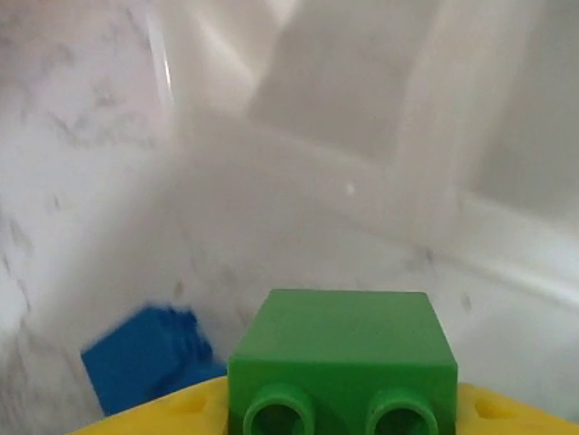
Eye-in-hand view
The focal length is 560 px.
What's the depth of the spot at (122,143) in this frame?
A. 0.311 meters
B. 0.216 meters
A
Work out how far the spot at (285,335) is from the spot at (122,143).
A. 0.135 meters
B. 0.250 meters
B
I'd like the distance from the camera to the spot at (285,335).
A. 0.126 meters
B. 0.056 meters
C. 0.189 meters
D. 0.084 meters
D
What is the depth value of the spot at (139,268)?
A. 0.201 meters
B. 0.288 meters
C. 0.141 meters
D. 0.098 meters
B
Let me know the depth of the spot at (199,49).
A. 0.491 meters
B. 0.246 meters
B
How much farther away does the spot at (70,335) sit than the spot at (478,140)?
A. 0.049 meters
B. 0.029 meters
A
